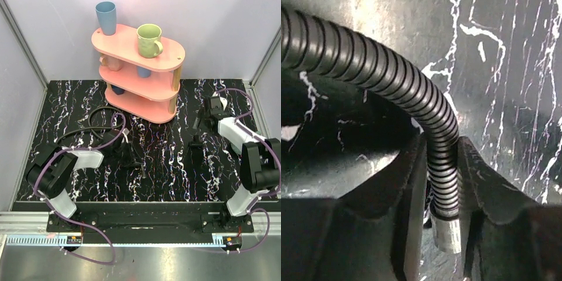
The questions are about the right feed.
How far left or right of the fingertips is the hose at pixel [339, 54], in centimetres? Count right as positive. -2.8
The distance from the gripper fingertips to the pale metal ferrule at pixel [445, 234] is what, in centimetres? 5.2
